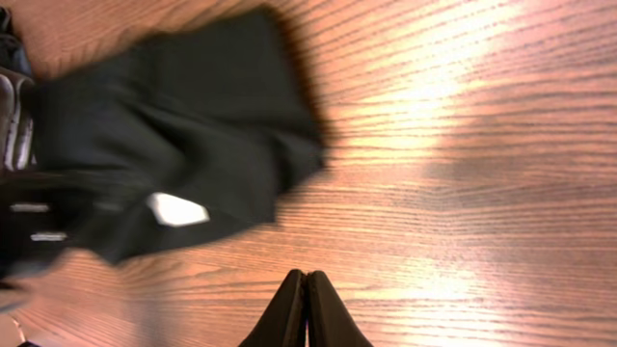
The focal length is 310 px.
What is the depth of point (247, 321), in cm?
37.0
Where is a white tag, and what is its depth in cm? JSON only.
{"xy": [178, 212], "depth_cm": 35.4}
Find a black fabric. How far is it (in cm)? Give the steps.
Position in the image: (183, 114)
Edge pixels: (141, 41), (207, 241)
Size in the image = √((207 - 141)² + (241 - 41)²) = 211 px
Real size ≈ 22.9 cm
Distance from the camera = focal length · real size / size in the image = 310 · 22.9 / 211 = 33.6 cm
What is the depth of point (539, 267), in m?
0.217
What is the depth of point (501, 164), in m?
0.212
